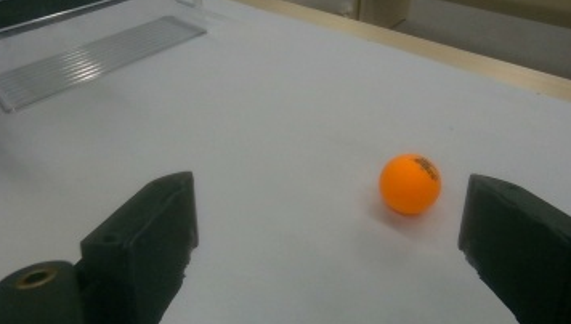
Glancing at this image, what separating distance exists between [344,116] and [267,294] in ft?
0.613

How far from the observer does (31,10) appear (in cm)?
40.2

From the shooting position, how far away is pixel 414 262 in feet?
0.706

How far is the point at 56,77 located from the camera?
1.228 feet

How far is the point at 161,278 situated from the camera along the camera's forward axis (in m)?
0.075

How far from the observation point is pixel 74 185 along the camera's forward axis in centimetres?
27.3

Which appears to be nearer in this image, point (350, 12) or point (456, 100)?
point (456, 100)

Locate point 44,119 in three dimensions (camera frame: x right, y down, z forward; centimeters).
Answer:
(-23.0, -4.1, 33.9)

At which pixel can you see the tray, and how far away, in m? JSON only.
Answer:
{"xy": [93, 47], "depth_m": 0.384}

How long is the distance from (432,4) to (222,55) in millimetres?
2421

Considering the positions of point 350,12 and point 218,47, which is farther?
point 350,12

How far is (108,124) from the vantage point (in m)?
0.330

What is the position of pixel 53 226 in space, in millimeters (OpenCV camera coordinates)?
(-160, 45, 244)

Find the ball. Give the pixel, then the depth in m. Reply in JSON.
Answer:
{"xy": [411, 185], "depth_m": 0.219}

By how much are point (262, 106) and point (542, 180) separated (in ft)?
0.809

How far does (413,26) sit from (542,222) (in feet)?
7.641

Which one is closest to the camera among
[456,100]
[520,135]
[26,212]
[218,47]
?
[26,212]

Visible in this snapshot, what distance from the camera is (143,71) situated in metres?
0.404

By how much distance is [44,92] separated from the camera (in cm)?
37.5
